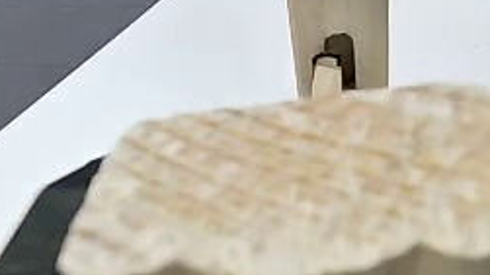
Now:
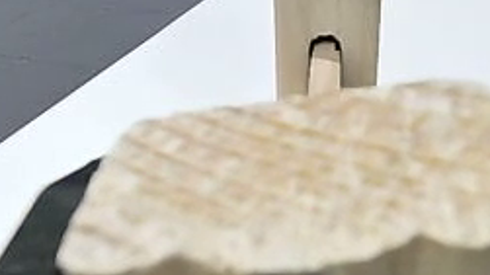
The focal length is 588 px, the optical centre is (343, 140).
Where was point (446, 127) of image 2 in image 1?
moved
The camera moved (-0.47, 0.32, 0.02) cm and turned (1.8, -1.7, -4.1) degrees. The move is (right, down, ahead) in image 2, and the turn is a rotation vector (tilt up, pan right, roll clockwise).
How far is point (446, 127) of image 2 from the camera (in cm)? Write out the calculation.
Same point in image 1: it moved, so can't triangulate
Estimated depth ≈ 6.8 cm
